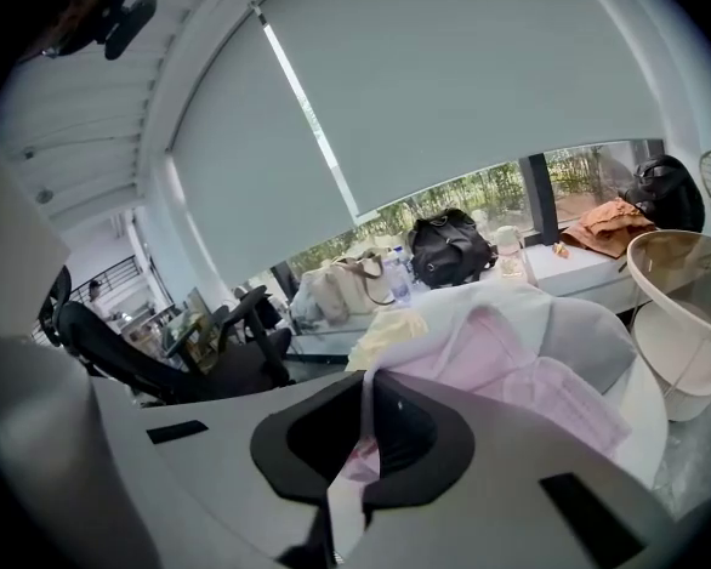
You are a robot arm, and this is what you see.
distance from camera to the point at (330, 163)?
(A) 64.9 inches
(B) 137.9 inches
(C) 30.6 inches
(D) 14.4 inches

(C)

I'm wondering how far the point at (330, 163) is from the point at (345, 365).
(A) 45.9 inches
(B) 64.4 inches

(A)

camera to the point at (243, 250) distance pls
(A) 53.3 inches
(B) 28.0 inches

(A)

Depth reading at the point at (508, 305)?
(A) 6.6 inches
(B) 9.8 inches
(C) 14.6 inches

(C)

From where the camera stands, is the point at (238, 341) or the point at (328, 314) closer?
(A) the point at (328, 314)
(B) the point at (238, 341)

(A)

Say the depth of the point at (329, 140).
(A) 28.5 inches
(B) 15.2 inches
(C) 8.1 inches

(A)

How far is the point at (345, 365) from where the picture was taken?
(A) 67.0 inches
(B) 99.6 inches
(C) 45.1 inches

(C)

